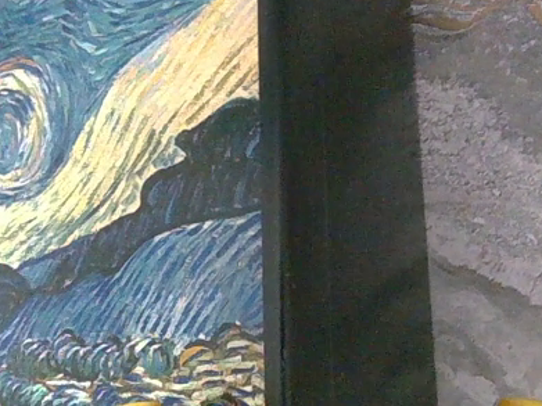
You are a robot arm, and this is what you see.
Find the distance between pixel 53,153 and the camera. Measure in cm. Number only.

11.5

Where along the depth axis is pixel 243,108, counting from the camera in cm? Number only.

8.8

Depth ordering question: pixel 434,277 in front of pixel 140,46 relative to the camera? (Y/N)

N

